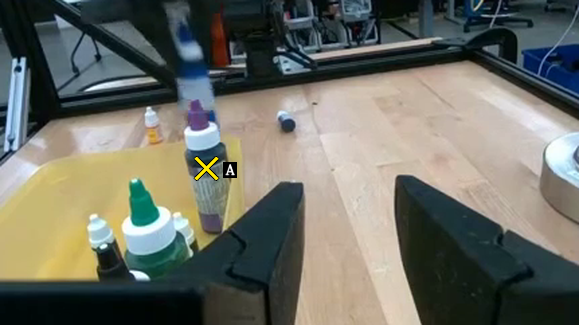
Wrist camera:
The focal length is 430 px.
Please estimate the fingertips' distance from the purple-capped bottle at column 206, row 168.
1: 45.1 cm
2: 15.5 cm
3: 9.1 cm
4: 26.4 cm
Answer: 4
